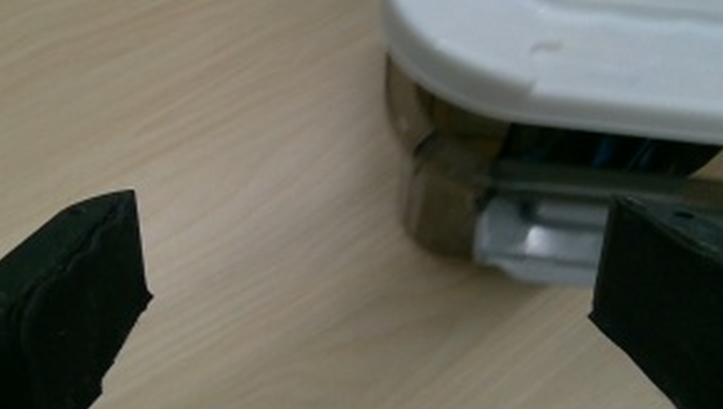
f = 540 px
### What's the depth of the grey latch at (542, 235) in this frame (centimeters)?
Roughly 18.4 cm.

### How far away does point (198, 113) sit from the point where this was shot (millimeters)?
The depth is 320 mm.

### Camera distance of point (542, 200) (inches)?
Somewhere near 6.9 in.

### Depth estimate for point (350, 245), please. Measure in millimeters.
I'd estimate 291 mm.

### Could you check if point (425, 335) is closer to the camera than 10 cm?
No.

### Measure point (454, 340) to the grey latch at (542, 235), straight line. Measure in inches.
Somewhere around 4.3 in.

